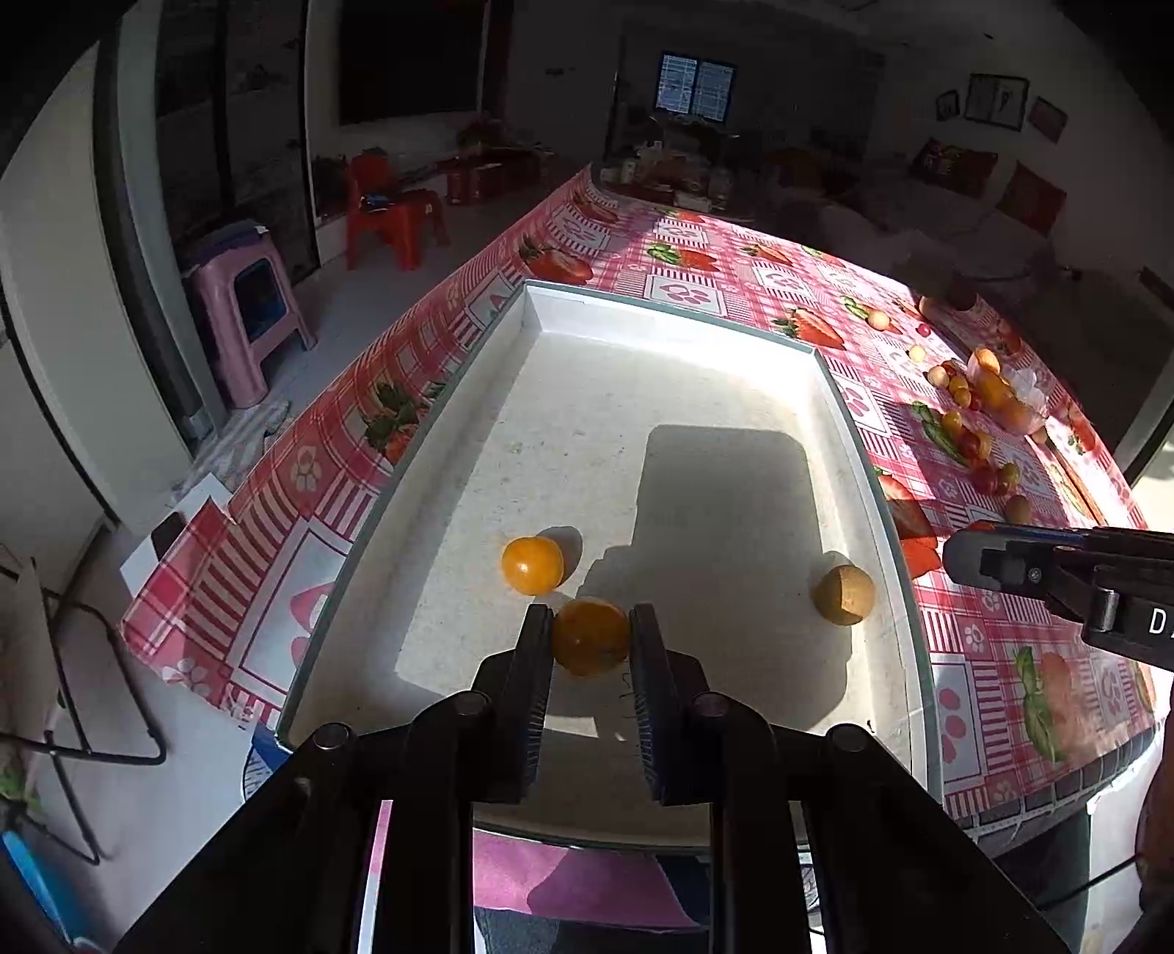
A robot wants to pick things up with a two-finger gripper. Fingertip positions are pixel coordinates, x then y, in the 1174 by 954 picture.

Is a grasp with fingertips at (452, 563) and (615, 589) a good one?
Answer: Yes

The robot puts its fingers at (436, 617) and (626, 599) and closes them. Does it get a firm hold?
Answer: No

